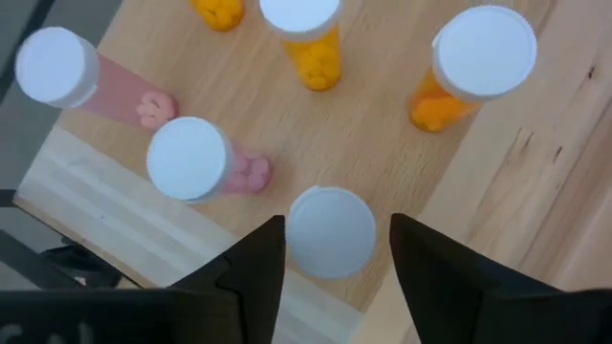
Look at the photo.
If the white cap at (58, 61) tows the pink bottle at (201, 167) behind it, which way is the pair heading in the image, left or right?

left

To slide the pink bottle at (201, 167) toward the centre of the photo, which side of it should you push on, left or right?

left

Would an arrow drawn from the gripper pointing toward the white cap at (58, 61) aim to the right or left?

left

